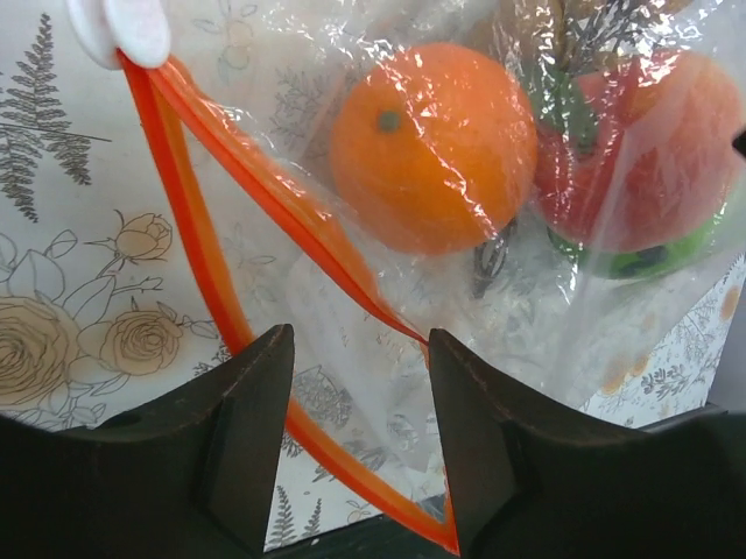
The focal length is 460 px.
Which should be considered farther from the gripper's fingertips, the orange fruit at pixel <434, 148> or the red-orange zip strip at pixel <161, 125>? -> The red-orange zip strip.
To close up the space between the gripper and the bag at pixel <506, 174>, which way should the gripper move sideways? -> Right.
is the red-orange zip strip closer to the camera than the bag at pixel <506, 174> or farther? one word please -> Closer.
